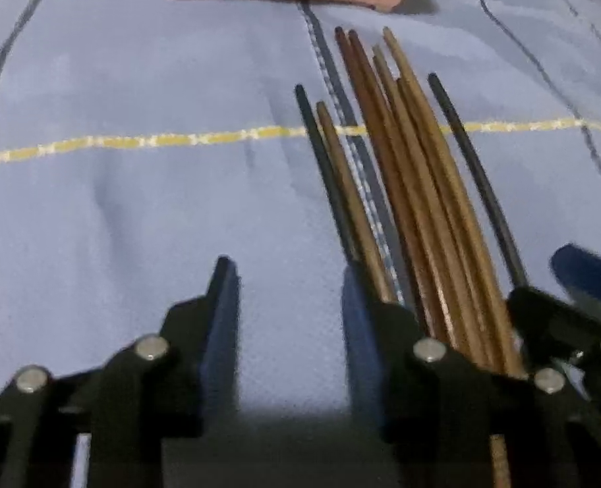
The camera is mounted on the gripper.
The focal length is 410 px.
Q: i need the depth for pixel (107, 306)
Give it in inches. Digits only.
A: 4.5
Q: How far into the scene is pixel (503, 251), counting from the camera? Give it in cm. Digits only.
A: 15.8
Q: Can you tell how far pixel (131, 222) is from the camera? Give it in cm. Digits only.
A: 12.9
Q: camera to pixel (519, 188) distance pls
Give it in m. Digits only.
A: 0.175
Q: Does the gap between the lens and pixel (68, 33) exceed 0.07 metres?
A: yep
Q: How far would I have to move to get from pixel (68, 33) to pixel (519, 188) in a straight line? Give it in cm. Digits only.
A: 23.7
